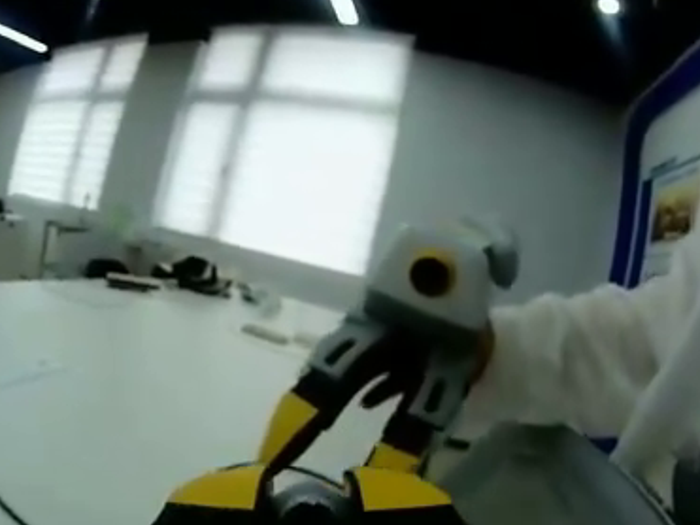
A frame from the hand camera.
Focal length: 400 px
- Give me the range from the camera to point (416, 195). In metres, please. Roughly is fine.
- roughly 2.55 metres
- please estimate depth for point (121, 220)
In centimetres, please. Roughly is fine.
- roughly 281 centimetres
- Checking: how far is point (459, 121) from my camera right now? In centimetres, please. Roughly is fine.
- roughly 251 centimetres
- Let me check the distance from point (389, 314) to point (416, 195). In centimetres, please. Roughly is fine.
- roughly 239 centimetres
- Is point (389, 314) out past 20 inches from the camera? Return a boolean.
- false
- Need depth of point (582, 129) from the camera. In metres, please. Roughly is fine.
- roughly 2.36 metres
